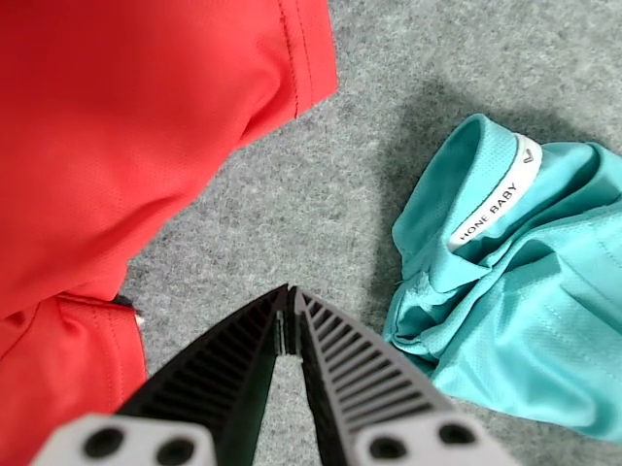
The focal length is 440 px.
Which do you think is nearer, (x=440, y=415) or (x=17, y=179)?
(x=440, y=415)

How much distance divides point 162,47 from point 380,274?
126mm

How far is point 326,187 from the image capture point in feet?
0.616

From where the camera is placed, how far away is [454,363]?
0.184m

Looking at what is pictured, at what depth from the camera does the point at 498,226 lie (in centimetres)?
18.0

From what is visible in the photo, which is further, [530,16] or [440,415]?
[530,16]

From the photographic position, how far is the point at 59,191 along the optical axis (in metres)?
0.160

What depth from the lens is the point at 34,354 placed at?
0.181m

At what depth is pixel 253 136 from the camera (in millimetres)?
174

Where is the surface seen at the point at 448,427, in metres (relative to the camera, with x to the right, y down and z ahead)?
(0.025, 0.034, 0.076)

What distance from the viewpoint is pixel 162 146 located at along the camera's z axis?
0.161 m

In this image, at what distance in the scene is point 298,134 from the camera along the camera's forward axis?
182mm

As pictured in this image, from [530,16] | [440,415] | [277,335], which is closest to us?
[440,415]

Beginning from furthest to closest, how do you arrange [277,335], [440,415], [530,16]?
1. [530,16]
2. [277,335]
3. [440,415]

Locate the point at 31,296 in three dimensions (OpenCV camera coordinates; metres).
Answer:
(-0.102, 0.026, 0.166)

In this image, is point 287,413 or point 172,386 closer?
point 172,386

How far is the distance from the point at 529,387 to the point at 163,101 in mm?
191

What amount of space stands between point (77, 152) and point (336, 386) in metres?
0.125

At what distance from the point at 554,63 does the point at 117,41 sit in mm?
169

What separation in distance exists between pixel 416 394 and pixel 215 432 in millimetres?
38

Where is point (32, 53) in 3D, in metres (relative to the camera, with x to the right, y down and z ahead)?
(-0.090, -0.058, 0.148)

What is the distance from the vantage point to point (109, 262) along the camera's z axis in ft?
0.559

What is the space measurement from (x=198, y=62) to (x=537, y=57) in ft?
0.441
